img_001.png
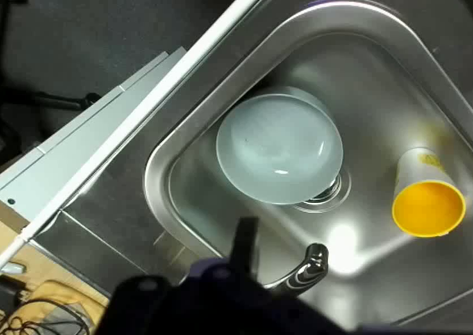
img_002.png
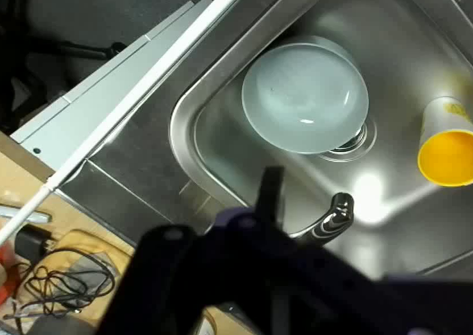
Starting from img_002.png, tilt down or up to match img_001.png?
Up
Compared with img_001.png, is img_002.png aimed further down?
Yes
